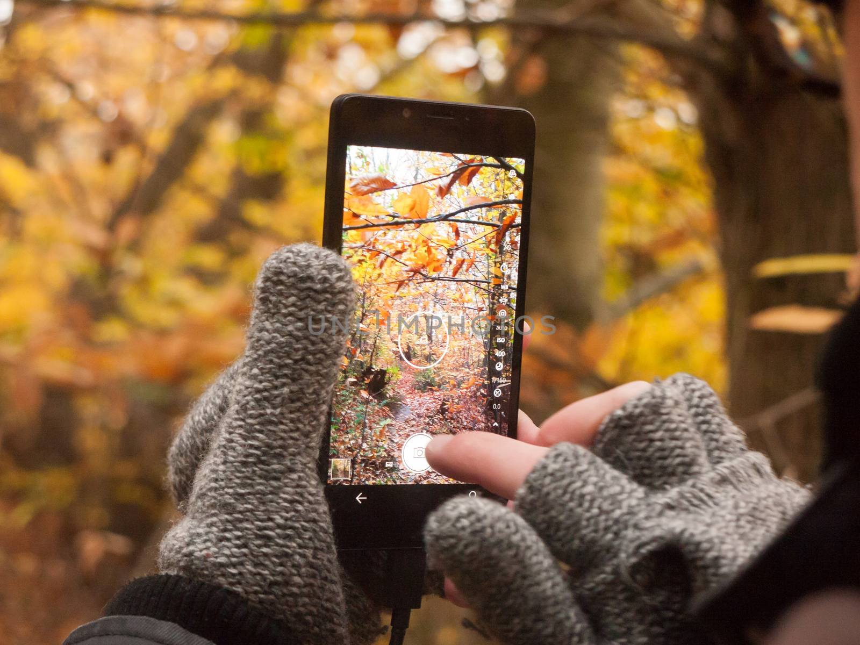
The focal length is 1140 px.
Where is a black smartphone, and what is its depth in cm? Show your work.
Position in the image: (422, 298)
Opposite edges: (395, 545), (443, 105)
Apparent size = sqrt((443 - 395)**2 + (545 - 105)**2) = 443 px
Actual size ~ 14.2 cm
Distance = focal length * actual size / apparent size = 1140 * 14.2 / 443 = 36.5 cm
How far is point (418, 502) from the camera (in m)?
0.366
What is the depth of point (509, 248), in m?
0.373
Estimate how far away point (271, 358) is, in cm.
32.8
